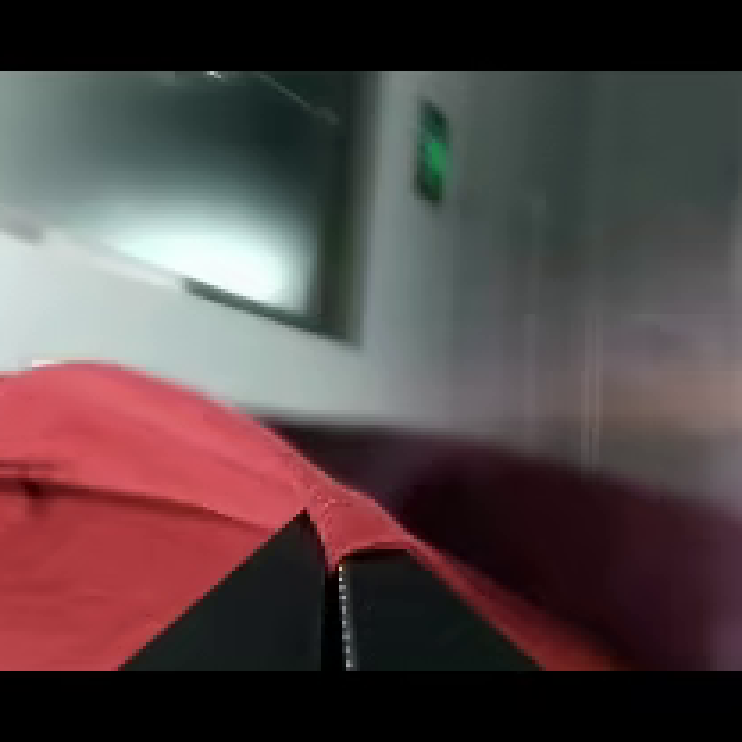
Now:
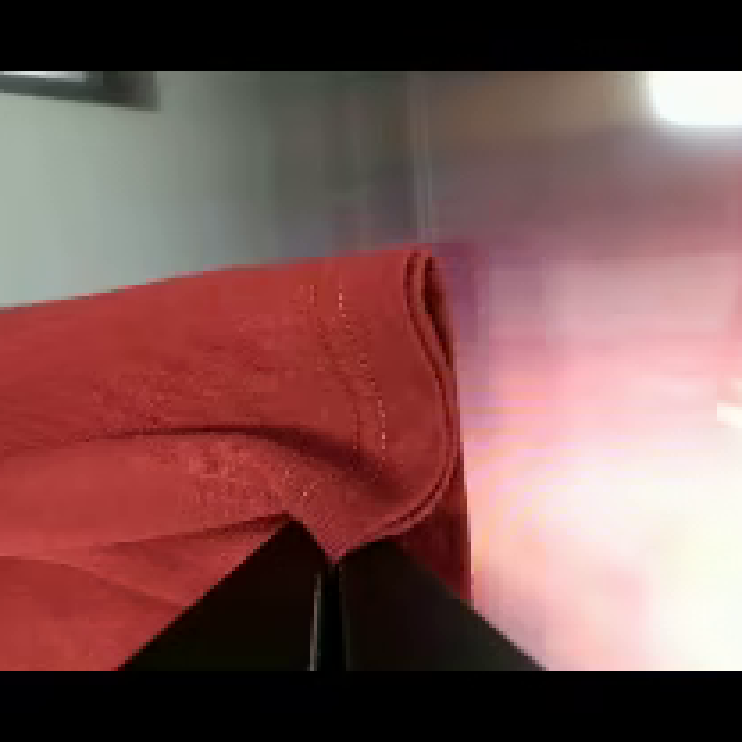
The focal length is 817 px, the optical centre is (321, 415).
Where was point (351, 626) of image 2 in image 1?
on the gripper
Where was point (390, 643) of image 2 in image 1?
on the gripper
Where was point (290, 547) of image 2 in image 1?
on the gripper
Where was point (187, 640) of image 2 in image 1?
on the gripper
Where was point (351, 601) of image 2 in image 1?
on the gripper
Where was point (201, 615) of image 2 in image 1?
on the gripper
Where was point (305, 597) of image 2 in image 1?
on the gripper
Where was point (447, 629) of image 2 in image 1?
on the gripper
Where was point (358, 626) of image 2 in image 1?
on the gripper
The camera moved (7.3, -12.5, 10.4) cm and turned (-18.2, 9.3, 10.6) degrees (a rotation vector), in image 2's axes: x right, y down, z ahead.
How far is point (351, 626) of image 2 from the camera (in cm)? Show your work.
Same point in image 1: it moves with the camera, so can't triangulate
Estimated depth ≈ 11.3 cm
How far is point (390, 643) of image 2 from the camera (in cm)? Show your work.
Same point in image 1: it moves with the camera, so can't triangulate
Estimated depth ≈ 10.6 cm
